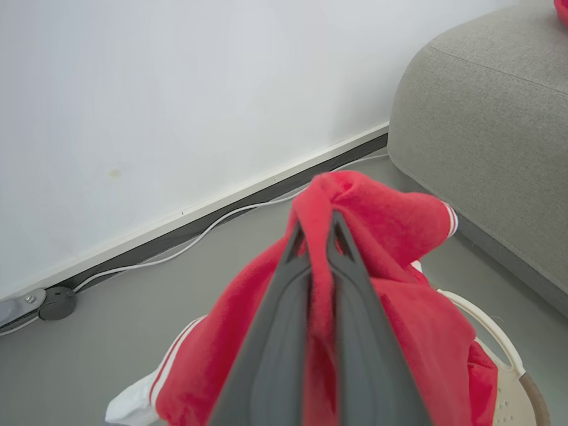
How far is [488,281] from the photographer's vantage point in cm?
43.2

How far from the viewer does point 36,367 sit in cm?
45.5

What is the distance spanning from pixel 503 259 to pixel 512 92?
238 millimetres

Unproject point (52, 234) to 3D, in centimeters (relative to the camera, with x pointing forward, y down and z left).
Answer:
(46.1, 3.3, 35.2)

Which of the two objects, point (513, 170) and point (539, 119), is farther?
point (513, 170)

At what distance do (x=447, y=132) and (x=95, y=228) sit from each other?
0.560m

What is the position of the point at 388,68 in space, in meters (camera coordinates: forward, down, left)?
(0.563, -0.297, -0.214)

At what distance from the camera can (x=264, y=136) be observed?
0.535 meters

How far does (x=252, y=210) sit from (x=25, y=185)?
35.1 centimetres

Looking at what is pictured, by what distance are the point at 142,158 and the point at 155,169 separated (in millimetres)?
27

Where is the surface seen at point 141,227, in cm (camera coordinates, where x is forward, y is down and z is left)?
(53.0, 2.5, 25.0)

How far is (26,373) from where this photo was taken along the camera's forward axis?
0.452 m

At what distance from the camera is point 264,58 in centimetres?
44.4

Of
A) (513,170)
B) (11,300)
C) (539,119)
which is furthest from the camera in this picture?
(11,300)

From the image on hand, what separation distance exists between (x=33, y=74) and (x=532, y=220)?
60.4 cm

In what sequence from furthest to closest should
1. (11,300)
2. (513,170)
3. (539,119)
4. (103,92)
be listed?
(11,300)
(103,92)
(513,170)
(539,119)

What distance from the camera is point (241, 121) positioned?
0.494 metres

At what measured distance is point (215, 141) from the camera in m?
0.496

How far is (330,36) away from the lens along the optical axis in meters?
0.469

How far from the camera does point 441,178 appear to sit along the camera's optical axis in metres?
0.417

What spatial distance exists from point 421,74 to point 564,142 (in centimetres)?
20.7

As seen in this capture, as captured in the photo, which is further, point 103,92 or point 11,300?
point 11,300
